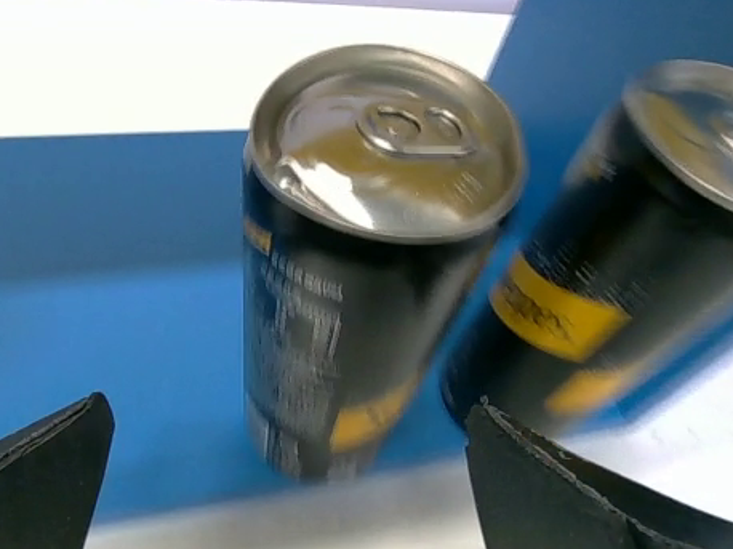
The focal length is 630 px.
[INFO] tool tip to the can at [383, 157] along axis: 22 millimeters
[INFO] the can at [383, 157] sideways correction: right 19 millimeters
